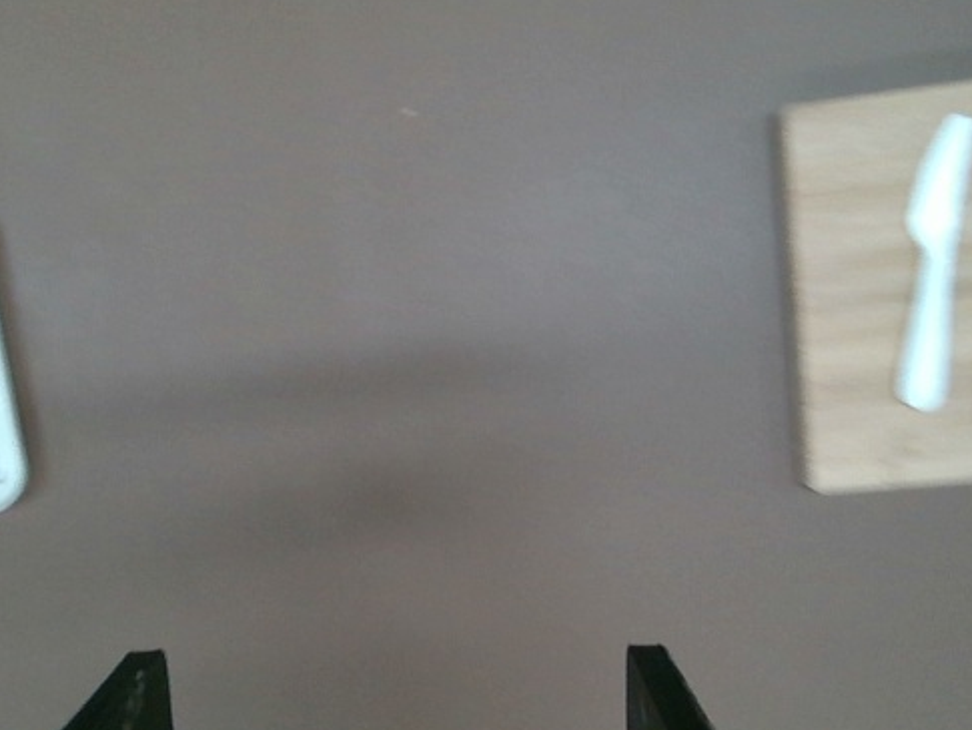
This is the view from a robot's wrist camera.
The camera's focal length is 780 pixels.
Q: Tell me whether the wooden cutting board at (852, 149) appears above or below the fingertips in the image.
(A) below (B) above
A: (B)
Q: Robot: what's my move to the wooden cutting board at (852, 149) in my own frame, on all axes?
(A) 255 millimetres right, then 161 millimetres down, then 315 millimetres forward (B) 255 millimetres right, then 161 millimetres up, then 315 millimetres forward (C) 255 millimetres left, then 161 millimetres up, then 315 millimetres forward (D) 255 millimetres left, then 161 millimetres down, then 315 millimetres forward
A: (B)
